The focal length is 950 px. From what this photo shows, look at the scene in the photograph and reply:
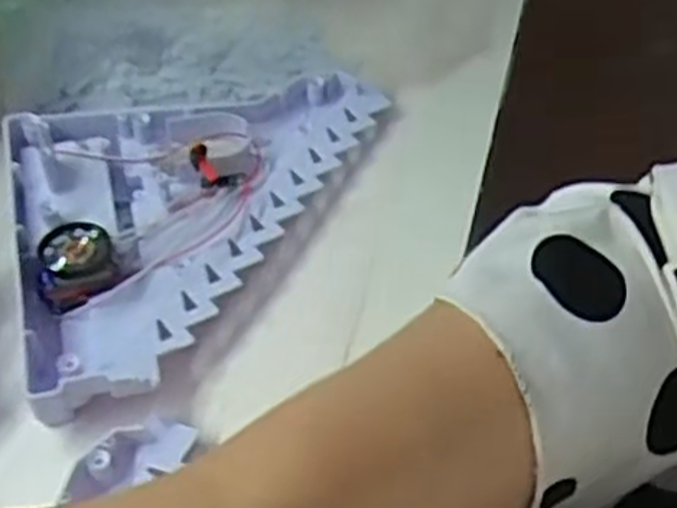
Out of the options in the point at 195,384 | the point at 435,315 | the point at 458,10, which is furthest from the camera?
the point at 458,10

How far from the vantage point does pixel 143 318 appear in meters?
0.347

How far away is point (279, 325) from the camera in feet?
1.178

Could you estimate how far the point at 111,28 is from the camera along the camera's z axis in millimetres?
437

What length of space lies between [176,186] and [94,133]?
44 mm

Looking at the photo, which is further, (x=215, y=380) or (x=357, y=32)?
(x=357, y=32)

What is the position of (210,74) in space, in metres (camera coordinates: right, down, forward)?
(-0.058, -0.081, 0.435)

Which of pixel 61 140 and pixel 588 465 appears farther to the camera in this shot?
pixel 61 140

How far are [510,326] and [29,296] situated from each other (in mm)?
177

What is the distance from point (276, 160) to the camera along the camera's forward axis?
1.297ft

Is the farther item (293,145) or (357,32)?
(357,32)

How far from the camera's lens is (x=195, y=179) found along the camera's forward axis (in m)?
0.385

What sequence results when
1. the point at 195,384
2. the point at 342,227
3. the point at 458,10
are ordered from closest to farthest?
the point at 195,384, the point at 342,227, the point at 458,10

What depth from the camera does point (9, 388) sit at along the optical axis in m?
0.345

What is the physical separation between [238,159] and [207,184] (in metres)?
0.018

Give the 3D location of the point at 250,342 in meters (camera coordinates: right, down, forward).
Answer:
(-0.032, 0.033, 0.353)

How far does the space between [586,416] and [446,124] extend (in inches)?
7.10

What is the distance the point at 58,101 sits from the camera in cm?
43.0

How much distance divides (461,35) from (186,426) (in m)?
0.222

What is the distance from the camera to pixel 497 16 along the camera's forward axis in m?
0.447

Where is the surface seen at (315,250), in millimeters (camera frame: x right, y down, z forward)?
(-9, -1, 375)

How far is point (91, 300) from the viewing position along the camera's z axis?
351mm
